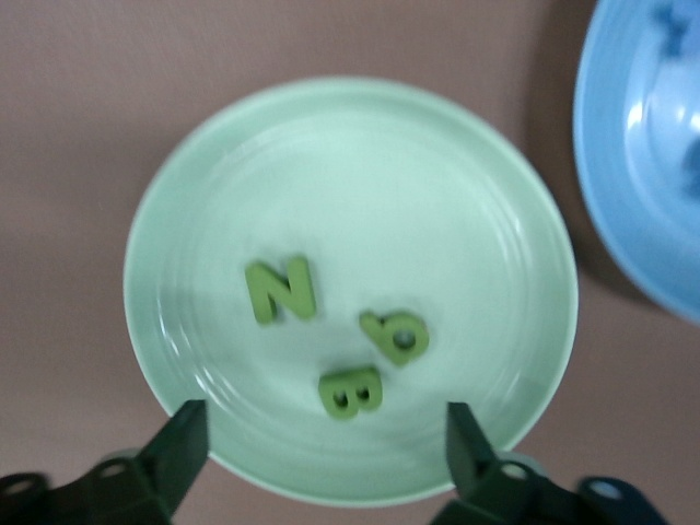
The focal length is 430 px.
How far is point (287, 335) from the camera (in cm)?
21.4
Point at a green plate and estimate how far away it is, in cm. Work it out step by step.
Location: (220, 164)
Edges: (124, 293), (576, 293)
Apparent size = 576 - 124 = 452 px
True size ≈ 19.4 cm
Depth = focal length · true size / apparent size = 430 · 19.4 / 452 = 18.5 cm
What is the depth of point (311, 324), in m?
0.212
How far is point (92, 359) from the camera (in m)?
0.232
